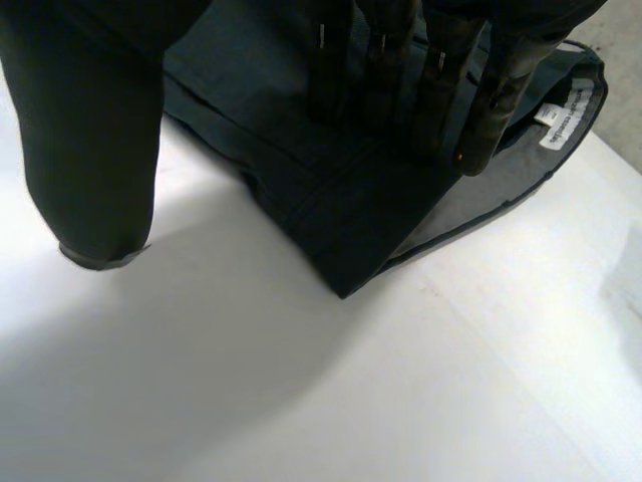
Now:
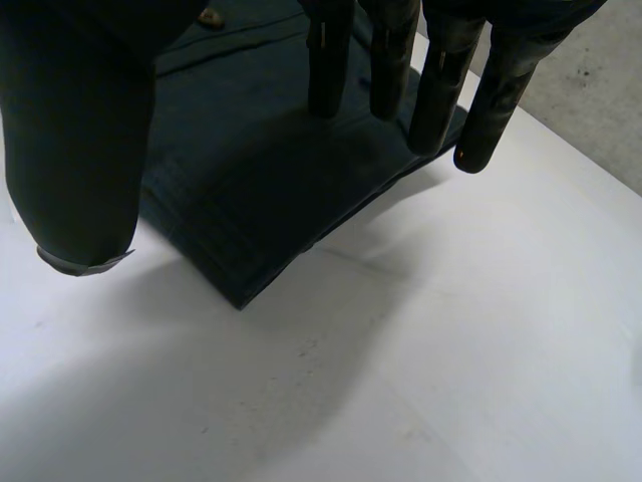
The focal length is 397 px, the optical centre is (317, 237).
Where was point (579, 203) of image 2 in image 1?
[576, 164]
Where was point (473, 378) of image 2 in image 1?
[473, 267]
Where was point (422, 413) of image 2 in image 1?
[433, 280]
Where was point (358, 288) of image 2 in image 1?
hidden
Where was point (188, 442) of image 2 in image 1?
[269, 261]
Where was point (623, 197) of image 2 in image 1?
[618, 167]
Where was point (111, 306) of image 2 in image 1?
[208, 169]
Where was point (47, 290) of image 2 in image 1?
[163, 151]
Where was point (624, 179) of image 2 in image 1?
[622, 152]
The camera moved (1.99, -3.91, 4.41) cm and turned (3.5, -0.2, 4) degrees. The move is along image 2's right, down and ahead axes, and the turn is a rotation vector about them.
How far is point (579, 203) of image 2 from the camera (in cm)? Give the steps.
Same point in image 1: (576, 164)
Lens distortion: small
With the camera's turn undone = (576, 164) rotated by (-3.5, 0.2, -4) degrees = (570, 171)
Shift in y = 171 − 203 = -32 px
Pixels from centre = 171 − 237 = -66 px
Depth = (focal length × move down − pixels from centre × move ahead) / shift = (397 × (-3.91) − (-66) × 4.41) / (-32) = (-1552.27 − (-291.06)) / (-32) = -1261.21 / (-32) = 39.4 cm
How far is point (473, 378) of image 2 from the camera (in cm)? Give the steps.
Same point in image 1: (473, 267)
Lens distortion: small
With the camera's turn undone = (473, 267) rotated by (-3.5, 0.2, -4) degrees = (478, 280)
Shift in y = 280 − 378 = -98 px
Pixels from centre = 280 − 237 = 43 px
Depth = (focal length × move down − pixels from centre × move ahead) / shift = (397 × (-3.91) − 43 × 4.41) / (-98) = (-1552.27 − 189.63) / (-98) = -1741.9 / (-98) = 17.8 cm
